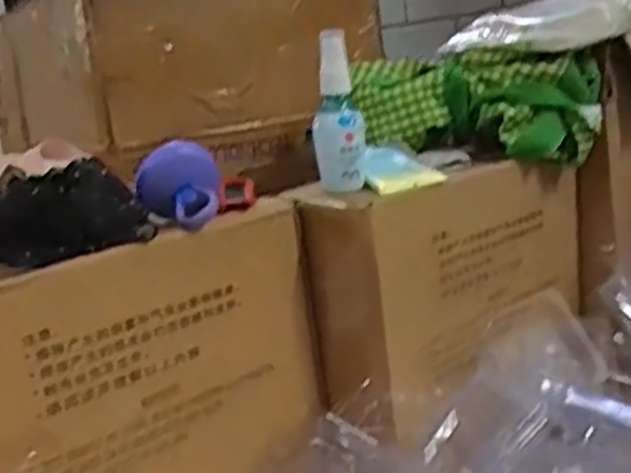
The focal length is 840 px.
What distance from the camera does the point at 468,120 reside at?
2.413ft

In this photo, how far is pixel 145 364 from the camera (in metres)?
0.555

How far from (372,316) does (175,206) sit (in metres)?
0.163

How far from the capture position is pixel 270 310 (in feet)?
2.034

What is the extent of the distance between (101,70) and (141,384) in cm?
33.9

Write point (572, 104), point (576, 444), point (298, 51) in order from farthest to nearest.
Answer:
point (298, 51) > point (572, 104) > point (576, 444)

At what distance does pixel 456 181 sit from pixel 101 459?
331 millimetres

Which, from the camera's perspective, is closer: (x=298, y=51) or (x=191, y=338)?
(x=191, y=338)

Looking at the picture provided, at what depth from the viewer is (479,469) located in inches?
22.86

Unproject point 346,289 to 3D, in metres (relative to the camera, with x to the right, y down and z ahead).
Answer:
(0.023, 0.040, 0.624)

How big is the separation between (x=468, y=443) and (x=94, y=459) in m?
0.256

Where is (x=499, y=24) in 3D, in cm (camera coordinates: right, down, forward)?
(16.3, -18.8, 74.1)

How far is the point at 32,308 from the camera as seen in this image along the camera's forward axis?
496 millimetres

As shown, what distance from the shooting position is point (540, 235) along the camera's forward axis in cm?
74.9

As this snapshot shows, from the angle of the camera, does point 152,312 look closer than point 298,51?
Yes

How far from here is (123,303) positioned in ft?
1.760

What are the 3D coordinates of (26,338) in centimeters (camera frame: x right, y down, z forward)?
(-16.9, 6.0, 49.3)

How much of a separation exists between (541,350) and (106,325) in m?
0.384

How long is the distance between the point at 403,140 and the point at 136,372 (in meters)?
0.326

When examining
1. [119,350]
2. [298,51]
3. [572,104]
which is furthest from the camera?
[298,51]

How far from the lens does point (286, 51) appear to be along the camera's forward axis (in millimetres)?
858

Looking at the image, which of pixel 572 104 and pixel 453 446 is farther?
pixel 572 104

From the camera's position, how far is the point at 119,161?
2.508 feet
